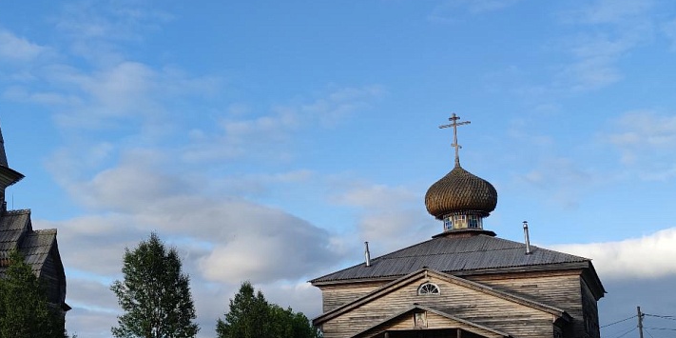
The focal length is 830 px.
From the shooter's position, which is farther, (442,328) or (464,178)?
(464,178)

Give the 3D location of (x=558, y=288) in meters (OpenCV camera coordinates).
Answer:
(8.89, 4.84, 33.70)

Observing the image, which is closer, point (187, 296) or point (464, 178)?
point (187, 296)

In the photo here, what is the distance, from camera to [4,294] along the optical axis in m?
30.8

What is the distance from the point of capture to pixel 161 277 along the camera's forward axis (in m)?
33.4

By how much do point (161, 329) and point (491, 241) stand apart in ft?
50.7

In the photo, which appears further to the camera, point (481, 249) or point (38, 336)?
point (481, 249)

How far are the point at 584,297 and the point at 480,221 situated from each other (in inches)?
302

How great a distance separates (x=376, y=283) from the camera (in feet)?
118

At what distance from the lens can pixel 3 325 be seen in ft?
98.2

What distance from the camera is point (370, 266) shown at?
37.3 m

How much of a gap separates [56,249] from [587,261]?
25.4 meters

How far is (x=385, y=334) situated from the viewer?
1179 inches

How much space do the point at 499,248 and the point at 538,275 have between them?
3111 millimetres

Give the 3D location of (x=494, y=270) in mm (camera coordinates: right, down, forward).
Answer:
(6459, 4203, 34349)

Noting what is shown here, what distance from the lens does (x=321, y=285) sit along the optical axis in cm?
3682

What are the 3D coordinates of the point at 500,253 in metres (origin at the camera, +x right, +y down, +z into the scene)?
(7.00, 3.66, 35.95)

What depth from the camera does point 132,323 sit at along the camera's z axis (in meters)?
32.7

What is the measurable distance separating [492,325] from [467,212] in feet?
34.1

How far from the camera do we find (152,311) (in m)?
32.9

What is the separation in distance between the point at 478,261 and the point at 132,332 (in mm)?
14751
